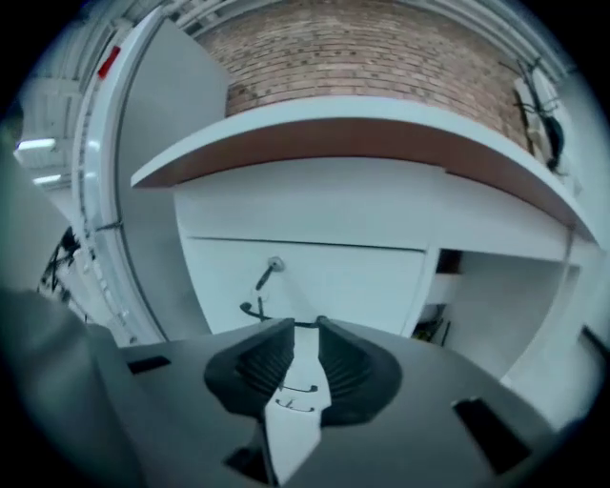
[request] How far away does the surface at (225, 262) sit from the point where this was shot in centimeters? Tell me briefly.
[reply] Roughly 16.3 centimeters.
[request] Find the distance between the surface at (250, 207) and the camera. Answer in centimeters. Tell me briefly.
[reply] Estimated at 13.1 centimeters.
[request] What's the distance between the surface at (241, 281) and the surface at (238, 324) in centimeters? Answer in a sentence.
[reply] It comes to 9.1 centimeters.
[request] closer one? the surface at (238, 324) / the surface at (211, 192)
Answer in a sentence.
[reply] The surface at (211, 192) is in front.
